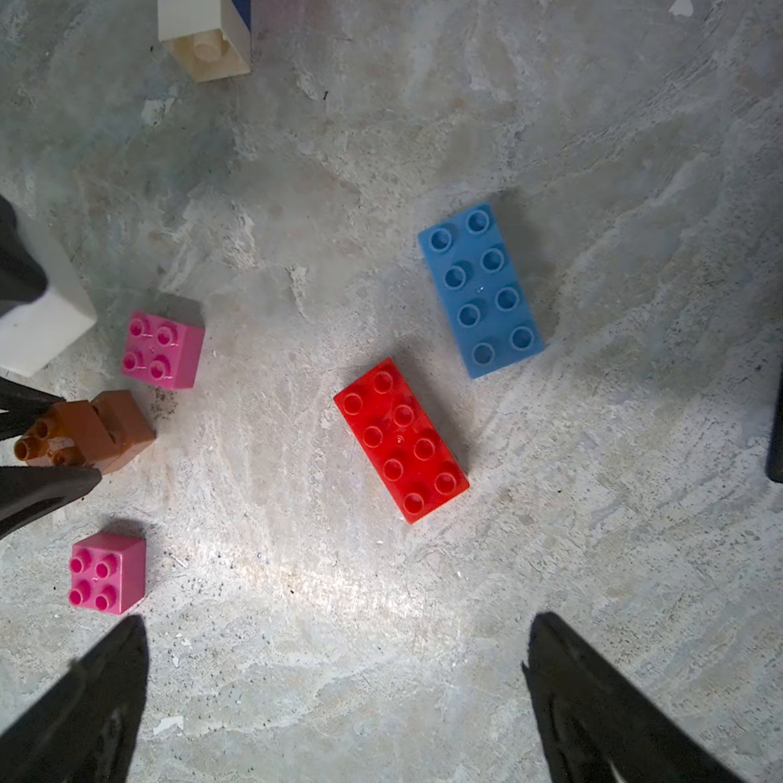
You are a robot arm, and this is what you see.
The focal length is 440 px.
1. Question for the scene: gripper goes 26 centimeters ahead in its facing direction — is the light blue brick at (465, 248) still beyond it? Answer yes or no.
no
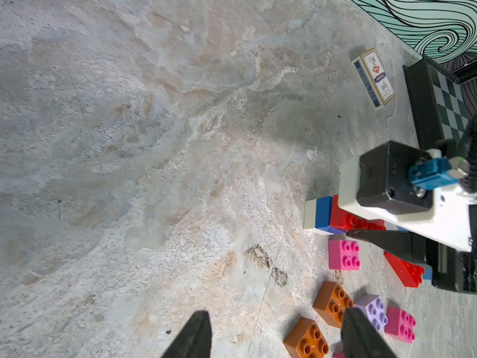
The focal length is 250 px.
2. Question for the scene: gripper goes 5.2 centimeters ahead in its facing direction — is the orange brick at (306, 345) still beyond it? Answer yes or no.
yes
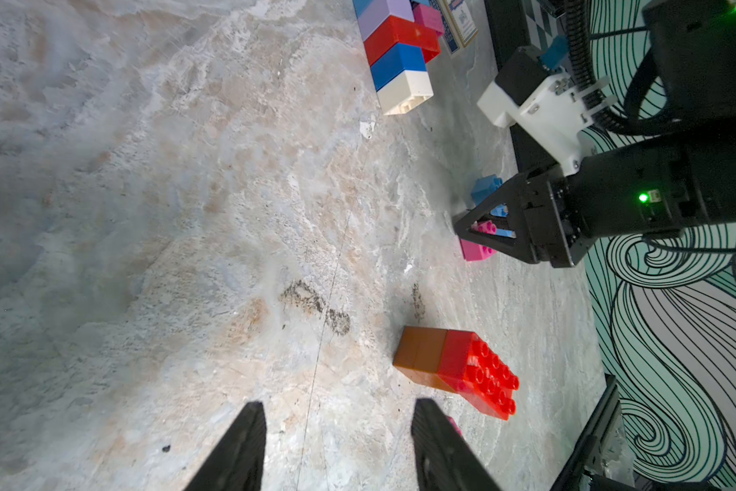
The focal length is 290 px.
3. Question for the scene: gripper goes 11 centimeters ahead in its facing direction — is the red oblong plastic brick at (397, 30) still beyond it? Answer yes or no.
yes
